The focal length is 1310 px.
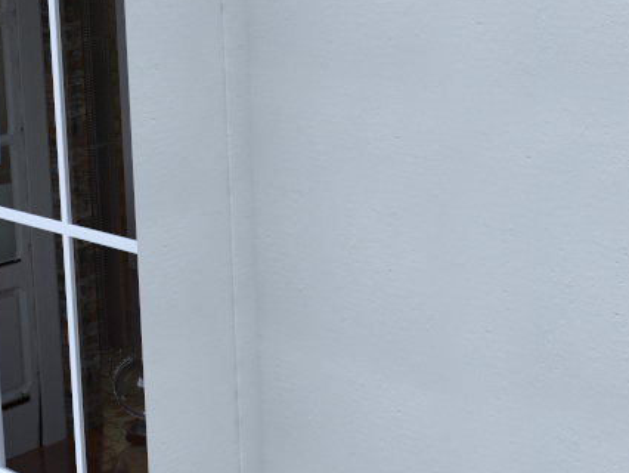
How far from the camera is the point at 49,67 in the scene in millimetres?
4572

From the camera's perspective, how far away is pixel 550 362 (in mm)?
1884

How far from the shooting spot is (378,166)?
200 cm

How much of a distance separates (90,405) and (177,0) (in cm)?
322

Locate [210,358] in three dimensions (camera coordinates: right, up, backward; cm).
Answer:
(-17, -20, -218)

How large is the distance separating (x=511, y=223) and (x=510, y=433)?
311mm

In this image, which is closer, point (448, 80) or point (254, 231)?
point (448, 80)

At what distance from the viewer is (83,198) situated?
15.7 feet

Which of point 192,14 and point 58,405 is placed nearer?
point 192,14

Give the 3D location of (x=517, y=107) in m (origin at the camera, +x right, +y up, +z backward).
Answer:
(0.28, 0.18, -1.82)

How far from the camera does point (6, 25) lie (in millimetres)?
4421

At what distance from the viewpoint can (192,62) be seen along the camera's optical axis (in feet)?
6.69

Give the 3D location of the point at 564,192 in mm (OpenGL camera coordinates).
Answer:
(334, 61, -1804)

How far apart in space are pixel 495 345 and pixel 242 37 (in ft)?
2.07

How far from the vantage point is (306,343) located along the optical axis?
219 cm

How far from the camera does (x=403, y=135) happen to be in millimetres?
1961

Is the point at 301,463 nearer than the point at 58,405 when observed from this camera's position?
Yes

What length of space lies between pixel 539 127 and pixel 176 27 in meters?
0.58

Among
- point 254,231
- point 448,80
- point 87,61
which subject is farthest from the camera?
point 87,61

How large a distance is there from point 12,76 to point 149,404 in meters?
2.65

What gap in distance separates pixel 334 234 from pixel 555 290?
393mm

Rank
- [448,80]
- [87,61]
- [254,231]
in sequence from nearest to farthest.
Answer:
[448,80] < [254,231] < [87,61]

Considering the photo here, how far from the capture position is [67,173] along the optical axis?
93.6 inches
